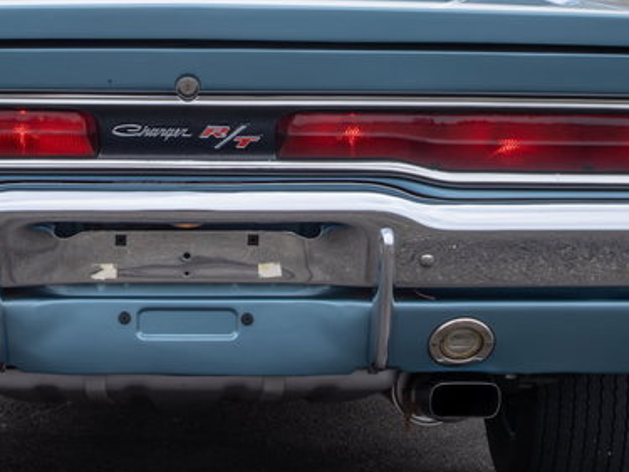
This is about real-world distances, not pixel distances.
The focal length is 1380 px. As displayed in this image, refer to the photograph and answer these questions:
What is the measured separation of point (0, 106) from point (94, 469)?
137cm

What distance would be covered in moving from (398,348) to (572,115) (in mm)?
513

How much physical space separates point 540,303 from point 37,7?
1.00 m

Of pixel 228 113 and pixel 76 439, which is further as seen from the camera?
pixel 76 439

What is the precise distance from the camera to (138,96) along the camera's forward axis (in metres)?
2.33

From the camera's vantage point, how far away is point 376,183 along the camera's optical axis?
2.39m

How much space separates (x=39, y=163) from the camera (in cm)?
233

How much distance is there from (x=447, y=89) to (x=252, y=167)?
0.36 m

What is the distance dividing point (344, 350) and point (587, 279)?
431mm

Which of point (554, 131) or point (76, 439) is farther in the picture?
point (76, 439)

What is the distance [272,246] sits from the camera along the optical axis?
2.38 metres

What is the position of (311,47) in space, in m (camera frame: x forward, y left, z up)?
(2.36, 0.01, 0.32)

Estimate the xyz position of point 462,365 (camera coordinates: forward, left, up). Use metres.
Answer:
(2.44, -0.25, -0.22)

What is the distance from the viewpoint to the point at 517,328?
2425mm

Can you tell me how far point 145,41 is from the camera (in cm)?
233

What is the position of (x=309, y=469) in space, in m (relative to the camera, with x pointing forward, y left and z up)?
(3.50, 0.02, -0.58)

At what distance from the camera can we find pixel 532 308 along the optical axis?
2.41 metres

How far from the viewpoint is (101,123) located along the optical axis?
2.36 m

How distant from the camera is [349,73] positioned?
92.4 inches

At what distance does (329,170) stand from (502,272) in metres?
0.34

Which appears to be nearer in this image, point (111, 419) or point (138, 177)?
point (138, 177)
